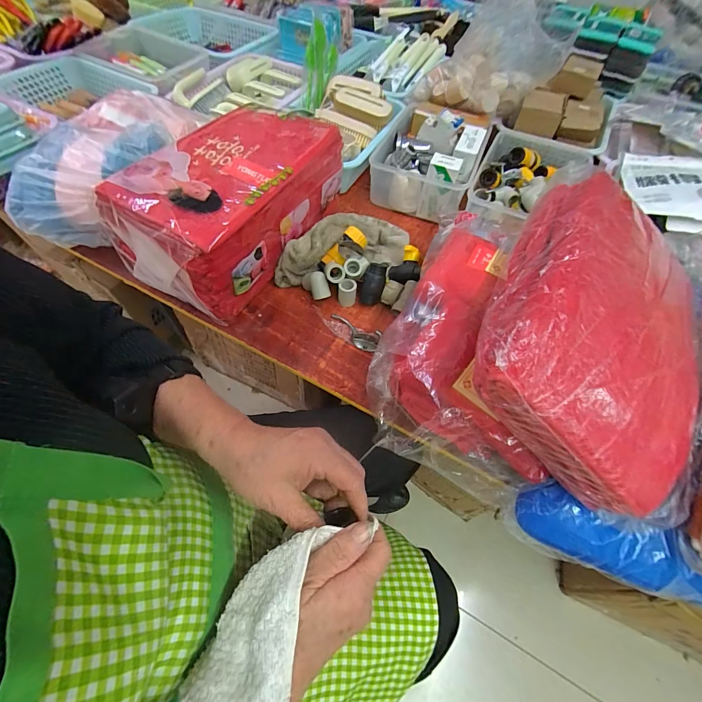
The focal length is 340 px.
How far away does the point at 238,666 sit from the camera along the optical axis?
20.8cm

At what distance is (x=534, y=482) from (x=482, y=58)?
2.558ft

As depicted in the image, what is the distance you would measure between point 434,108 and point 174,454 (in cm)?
79.2

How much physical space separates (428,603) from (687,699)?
0.769 meters

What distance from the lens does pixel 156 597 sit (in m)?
0.192

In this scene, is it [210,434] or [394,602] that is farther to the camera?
[394,602]

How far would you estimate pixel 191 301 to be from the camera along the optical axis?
18.64 inches

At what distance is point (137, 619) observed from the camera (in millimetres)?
177

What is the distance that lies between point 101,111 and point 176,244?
0.413 m

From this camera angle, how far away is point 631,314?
288mm

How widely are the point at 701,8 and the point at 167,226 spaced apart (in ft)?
7.704

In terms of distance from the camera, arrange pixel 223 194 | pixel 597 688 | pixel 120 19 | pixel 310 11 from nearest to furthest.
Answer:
pixel 223 194 → pixel 597 688 → pixel 310 11 → pixel 120 19

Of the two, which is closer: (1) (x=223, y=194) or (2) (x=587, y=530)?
(2) (x=587, y=530)

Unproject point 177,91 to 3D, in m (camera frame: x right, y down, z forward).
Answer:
(-0.367, -0.549, 0.712)

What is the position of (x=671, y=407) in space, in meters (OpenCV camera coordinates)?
(0.266, 0.047, 0.279)

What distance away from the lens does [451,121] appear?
0.627 m

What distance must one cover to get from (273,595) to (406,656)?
0.715ft

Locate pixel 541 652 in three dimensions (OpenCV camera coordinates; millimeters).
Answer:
(389, 615, 687)

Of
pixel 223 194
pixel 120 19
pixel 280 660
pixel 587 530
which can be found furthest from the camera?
pixel 120 19

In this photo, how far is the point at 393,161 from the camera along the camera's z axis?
63.1 cm

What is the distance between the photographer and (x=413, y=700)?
0.650 meters

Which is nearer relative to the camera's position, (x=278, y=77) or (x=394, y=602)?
(x=394, y=602)

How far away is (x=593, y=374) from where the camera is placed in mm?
257
